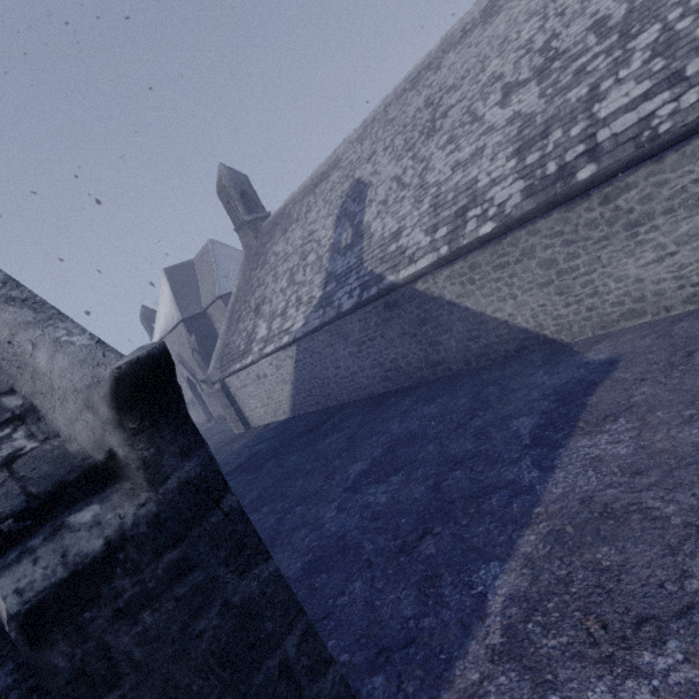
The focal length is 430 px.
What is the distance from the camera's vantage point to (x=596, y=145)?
823 centimetres

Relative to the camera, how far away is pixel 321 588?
17.3 feet

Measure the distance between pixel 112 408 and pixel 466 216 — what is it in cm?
964

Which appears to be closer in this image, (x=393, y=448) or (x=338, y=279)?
(x=393, y=448)

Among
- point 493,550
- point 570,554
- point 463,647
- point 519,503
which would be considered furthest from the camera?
point 519,503

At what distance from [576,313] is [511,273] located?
5.07ft

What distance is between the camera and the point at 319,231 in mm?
16975

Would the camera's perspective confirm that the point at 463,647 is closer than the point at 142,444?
No

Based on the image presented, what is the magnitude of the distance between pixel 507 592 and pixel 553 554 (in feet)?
1.90

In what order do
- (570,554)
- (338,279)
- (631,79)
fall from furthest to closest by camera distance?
(338,279) > (631,79) > (570,554)

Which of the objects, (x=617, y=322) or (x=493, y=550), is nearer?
(x=493, y=550)

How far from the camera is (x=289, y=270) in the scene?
59.5 feet

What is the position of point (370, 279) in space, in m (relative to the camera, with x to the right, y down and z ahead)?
(0.59, -2.00, 12.67)

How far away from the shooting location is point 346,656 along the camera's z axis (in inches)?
158

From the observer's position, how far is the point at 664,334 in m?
7.59

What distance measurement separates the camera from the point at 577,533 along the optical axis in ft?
13.8

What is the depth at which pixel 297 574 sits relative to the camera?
5.86m

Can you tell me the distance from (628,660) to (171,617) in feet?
9.77

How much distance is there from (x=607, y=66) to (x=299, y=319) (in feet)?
34.2

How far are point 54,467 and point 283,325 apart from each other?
566 inches

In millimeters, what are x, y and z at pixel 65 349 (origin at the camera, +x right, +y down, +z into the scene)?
(-1889, 2, 2732)

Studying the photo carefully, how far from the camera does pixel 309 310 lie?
15194 millimetres

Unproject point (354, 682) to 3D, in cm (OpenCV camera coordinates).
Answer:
(4, 298, 370)
